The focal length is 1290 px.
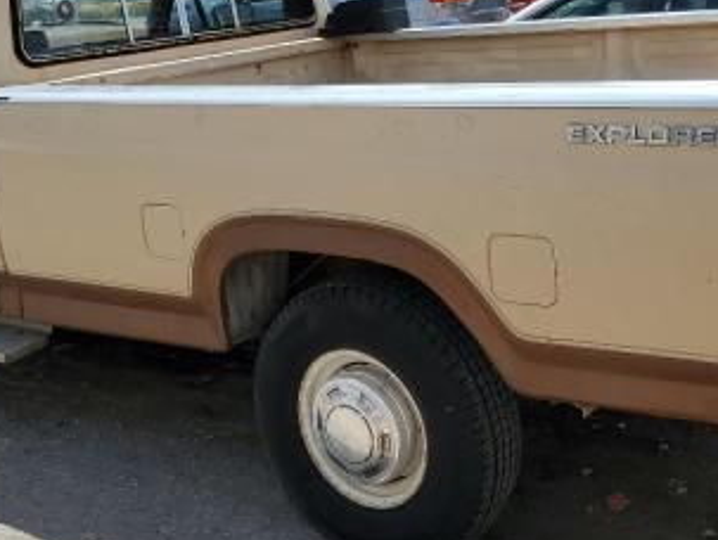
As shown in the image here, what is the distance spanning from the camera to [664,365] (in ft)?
10.1

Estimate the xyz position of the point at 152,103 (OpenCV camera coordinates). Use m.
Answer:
(-0.63, -0.51, 3.88)

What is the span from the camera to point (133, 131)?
3.97 m

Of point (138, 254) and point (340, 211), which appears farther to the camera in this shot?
point (138, 254)

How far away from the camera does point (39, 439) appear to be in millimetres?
5156

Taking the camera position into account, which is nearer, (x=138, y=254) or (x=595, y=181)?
(x=595, y=181)

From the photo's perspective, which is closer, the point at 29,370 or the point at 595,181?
the point at 595,181

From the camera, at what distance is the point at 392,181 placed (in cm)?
337

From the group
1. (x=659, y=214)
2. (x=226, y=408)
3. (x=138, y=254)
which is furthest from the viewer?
(x=226, y=408)

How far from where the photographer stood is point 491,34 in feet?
17.8

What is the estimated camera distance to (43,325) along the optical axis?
4.75 metres

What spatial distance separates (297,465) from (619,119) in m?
1.61

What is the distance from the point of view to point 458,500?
3581 mm

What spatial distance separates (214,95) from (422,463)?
1.21 m

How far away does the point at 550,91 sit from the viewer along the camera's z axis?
3.07m

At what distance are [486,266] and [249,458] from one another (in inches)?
71.8

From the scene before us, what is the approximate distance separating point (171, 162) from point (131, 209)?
282 millimetres

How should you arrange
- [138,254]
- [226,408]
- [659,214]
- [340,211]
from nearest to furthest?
[659,214] → [340,211] → [138,254] → [226,408]

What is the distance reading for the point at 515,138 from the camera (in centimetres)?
309

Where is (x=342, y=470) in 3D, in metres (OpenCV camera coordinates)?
(-0.05, 0.59, 3.85)

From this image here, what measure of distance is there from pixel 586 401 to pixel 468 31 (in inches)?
103

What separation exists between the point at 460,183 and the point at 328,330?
27.2 inches

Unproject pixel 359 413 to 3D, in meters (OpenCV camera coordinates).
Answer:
(0.00, 0.41, 3.67)
